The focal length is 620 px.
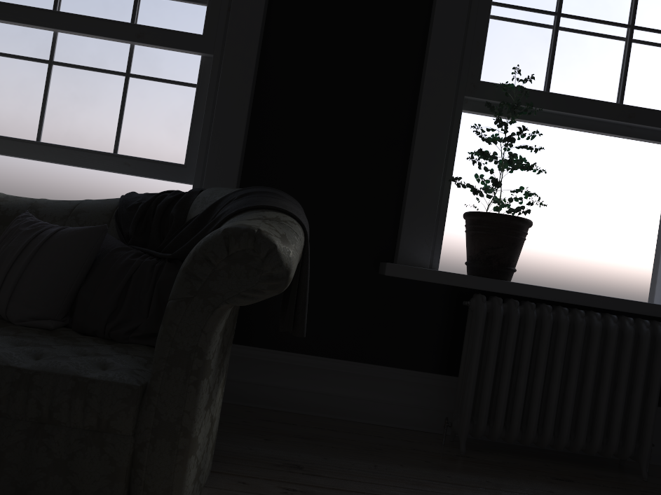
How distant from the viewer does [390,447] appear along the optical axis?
10.1 feet

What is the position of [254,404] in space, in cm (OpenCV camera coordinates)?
(-42, 88, 347)

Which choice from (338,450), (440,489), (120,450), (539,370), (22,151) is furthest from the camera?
(22,151)

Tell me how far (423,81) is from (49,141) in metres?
2.11

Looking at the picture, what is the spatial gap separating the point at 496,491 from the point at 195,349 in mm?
1580

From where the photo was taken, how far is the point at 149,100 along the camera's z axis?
3.50 metres

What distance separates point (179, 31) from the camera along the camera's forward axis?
3.43 meters

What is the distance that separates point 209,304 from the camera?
1849mm

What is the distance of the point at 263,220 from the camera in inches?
80.9

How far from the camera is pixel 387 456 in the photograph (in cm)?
293

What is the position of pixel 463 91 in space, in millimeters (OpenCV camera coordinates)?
(744, -873, 3474)

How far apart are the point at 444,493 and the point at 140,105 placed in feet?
8.39

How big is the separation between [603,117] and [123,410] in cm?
297

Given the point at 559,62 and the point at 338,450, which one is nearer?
the point at 338,450

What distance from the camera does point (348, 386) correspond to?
351 centimetres

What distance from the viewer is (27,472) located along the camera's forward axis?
5.95 feet

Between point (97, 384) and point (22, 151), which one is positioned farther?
point (22, 151)

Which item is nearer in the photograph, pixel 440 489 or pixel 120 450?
pixel 120 450

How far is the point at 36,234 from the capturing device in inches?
98.7

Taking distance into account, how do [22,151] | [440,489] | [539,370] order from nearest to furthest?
[440,489] < [539,370] < [22,151]

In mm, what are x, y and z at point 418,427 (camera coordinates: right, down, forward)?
(495, 1018, 3501)

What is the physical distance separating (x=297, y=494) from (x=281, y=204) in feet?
3.53

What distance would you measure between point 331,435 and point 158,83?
2141mm
